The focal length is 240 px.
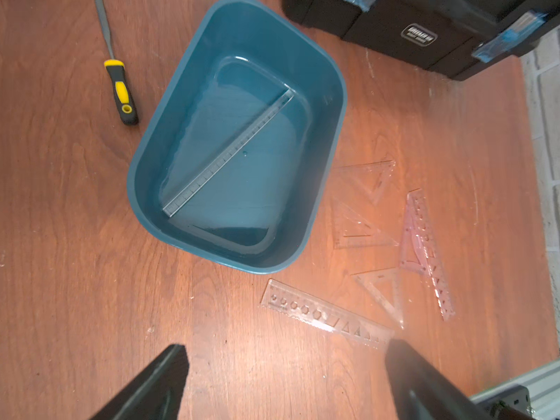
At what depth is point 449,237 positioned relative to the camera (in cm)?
39.8

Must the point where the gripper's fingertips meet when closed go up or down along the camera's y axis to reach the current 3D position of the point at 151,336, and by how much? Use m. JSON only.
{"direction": "down", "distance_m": 0.066}

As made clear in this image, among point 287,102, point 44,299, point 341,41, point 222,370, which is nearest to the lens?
point 44,299

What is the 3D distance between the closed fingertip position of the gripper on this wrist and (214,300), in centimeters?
19.0

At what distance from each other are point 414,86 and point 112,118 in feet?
1.51

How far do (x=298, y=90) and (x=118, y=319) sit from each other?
0.32 meters

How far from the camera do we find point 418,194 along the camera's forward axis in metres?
0.39

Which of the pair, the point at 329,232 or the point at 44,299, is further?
the point at 329,232

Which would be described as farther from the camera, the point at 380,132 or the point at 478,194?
the point at 478,194

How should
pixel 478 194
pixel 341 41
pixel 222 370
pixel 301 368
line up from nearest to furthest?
pixel 222 370 → pixel 301 368 → pixel 341 41 → pixel 478 194

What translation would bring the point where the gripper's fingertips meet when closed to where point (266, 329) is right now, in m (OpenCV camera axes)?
(-0.019, 0.081, 0.184)

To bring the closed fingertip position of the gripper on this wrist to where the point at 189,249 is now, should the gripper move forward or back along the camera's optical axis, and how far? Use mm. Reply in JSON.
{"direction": "forward", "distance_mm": 106}

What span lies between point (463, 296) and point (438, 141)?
26.0cm

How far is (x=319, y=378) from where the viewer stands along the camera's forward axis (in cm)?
29.2

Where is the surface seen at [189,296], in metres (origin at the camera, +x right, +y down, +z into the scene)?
(-0.096, 0.087, 0.255)

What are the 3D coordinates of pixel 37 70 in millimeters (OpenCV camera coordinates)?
(-231, -125, 236)

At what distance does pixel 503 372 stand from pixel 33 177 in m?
0.73

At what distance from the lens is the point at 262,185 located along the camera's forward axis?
29.1 cm

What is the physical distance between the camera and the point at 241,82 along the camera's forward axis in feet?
0.98

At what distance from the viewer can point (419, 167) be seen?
0.39 m

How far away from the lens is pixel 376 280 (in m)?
0.34

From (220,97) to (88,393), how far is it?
30.9 centimetres

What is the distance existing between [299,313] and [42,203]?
282mm

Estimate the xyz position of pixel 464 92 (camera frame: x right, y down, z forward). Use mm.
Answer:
(375, -222, 462)

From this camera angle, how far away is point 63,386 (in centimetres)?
21.3

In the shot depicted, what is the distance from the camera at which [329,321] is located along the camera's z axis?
30.5 centimetres
